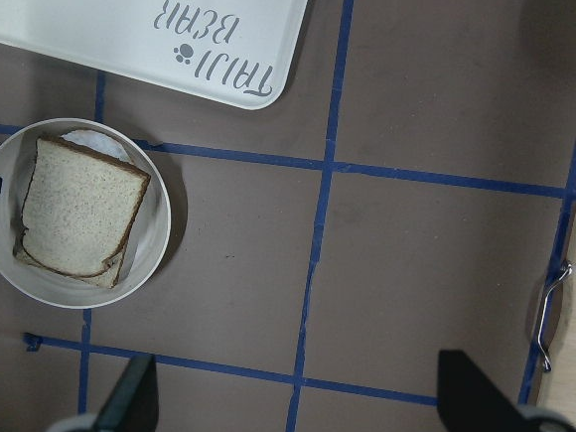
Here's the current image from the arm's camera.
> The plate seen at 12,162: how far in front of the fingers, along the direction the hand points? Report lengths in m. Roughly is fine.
For the fingertips to be even with the plate seen at 12,162, the arm must advance 0.33 metres.
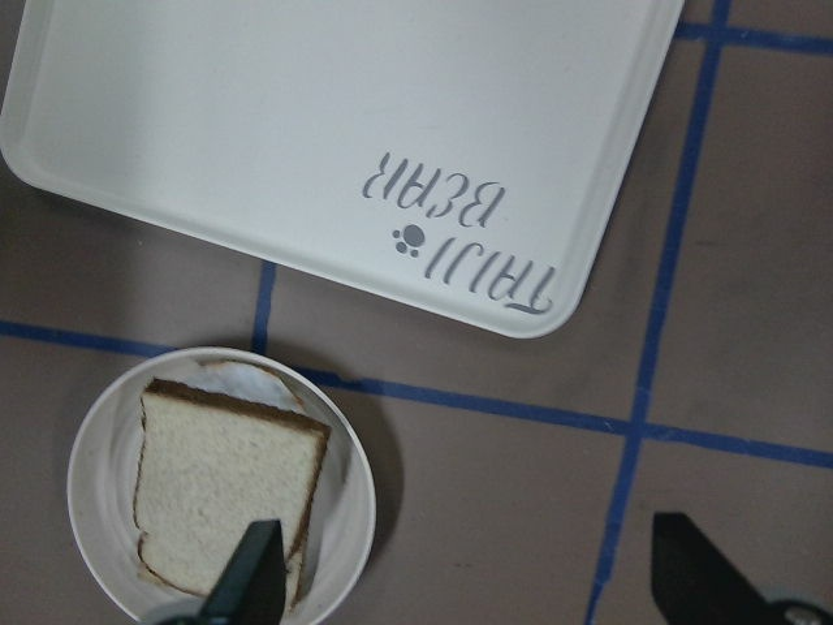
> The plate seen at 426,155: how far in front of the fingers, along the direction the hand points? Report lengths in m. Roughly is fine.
For the fingertips to be even with the plate seen at 426,155, the arm must advance 0.23 metres.
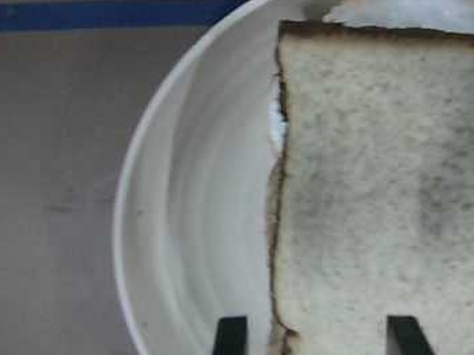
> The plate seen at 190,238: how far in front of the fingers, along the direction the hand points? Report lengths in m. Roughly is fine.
For the fingertips to be even with the plate seen at 190,238, the arm must advance 0.07 metres.
